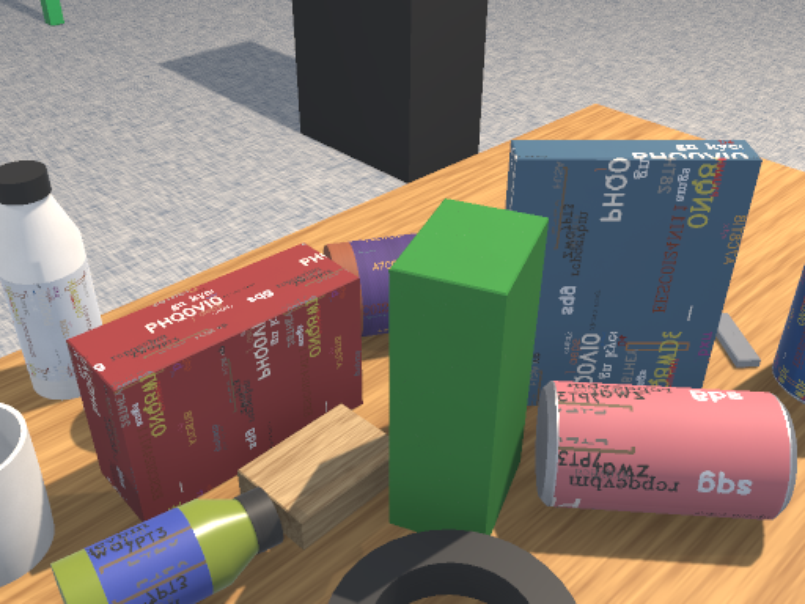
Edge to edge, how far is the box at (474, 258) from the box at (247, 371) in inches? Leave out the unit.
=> 2.1
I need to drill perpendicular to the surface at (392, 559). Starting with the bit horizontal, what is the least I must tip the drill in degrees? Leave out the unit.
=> 90
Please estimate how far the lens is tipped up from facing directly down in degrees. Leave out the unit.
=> 56
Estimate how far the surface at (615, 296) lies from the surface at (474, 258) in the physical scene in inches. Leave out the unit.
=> 5.8
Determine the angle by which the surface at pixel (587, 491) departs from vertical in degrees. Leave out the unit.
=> 2
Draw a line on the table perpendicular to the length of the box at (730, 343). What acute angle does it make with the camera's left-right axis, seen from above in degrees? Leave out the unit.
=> 6
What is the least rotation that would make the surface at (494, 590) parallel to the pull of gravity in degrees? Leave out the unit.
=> 0
